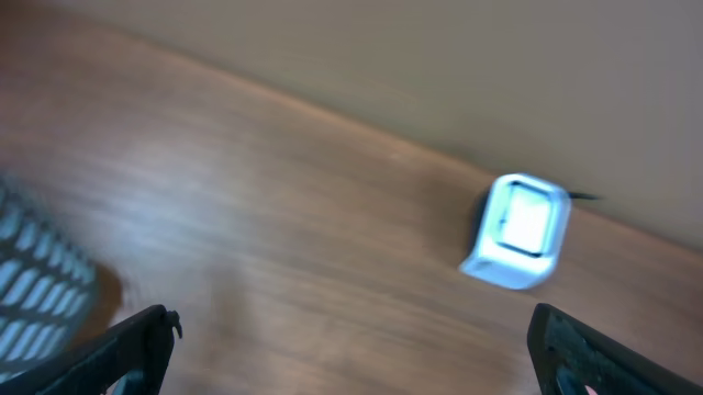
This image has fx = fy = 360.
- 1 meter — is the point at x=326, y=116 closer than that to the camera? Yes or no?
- Yes
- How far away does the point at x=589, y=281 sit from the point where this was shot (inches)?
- 19.4 inches
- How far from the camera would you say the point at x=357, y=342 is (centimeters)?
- 40.5 centimeters
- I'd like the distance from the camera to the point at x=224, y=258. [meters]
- 0.420 meters
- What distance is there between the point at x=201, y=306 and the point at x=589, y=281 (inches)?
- 20.0 inches
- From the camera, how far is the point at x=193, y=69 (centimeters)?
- 53.2 centimeters
